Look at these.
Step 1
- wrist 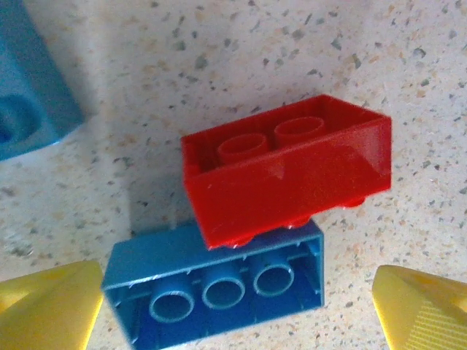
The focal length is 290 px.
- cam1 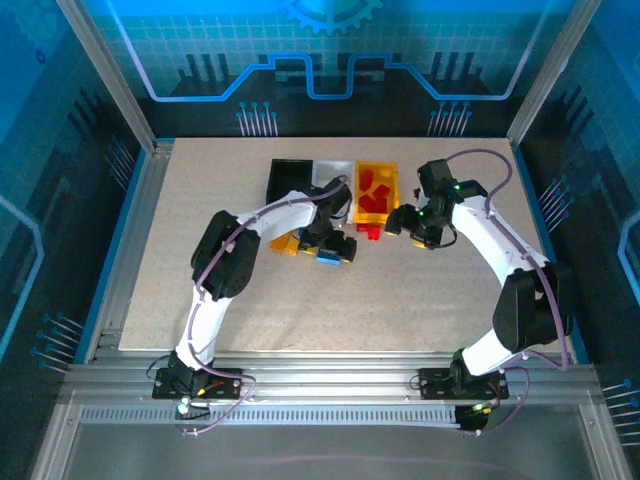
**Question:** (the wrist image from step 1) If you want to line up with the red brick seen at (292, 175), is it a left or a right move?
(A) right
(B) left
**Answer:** (A) right

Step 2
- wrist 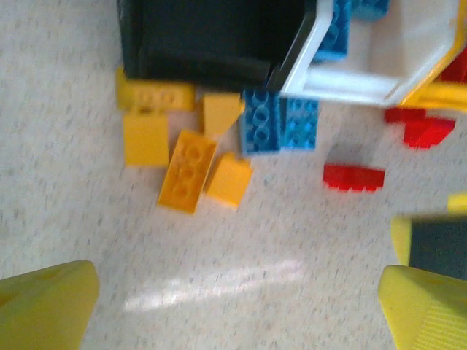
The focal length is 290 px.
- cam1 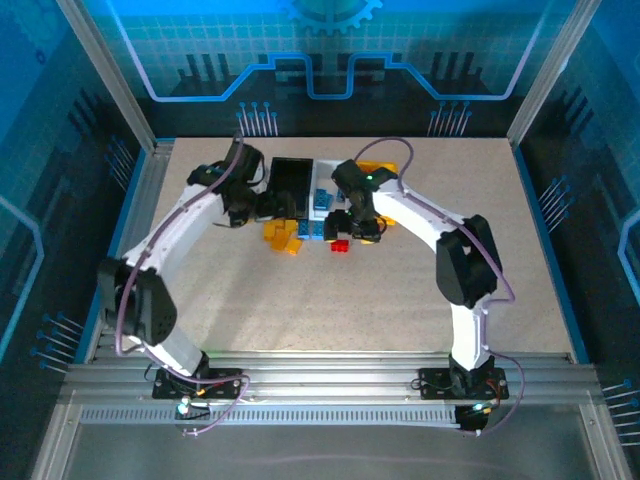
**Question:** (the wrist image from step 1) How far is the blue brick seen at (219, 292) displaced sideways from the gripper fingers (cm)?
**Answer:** left by 0.6 cm

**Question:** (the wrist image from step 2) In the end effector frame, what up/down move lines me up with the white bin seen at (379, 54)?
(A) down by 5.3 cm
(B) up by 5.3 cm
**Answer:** (B) up by 5.3 cm

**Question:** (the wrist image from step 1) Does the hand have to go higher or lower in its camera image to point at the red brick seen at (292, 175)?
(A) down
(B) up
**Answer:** (B) up

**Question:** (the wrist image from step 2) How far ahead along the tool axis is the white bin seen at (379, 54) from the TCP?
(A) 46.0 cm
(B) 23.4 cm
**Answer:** (B) 23.4 cm

